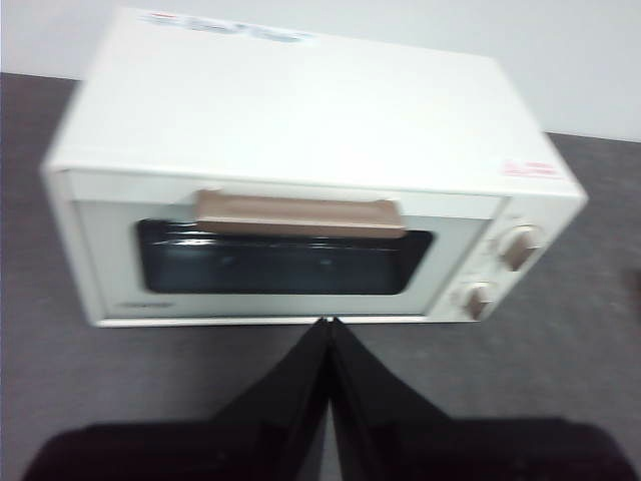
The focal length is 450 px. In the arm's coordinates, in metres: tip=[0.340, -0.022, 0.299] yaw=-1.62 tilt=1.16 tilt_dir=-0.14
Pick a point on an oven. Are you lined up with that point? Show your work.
Oven: pixel (301, 180)
Going straight down, the gripper lands: below the picture
Offset right in the picture ≈ -0.003 m
Offset up in the picture ≈ 0.170 m
Picture right, in the arm's axes = (cos(yaw), sin(yaw)) = (cos(-1.62), sin(-1.62)) = (-0.049, -0.999)
Picture up, in the arm's axes = (-sin(yaw), cos(yaw)) = (0.999, -0.049)
Move = offset right × picture right + offset up × picture up = -0.003 × (-0.049, -0.999) + 0.170 × (0.999, -0.049) = (0.170, -0.005) m
New position = tip + move = (0.340, -0.022) + (0.170, -0.005) = (0.510, -0.027) m
Distance to move = √(0.170² + (-0.005)²) = 0.170 m
Lined up (within 0.02 m)? 0.170 ≥ 0.02, so no
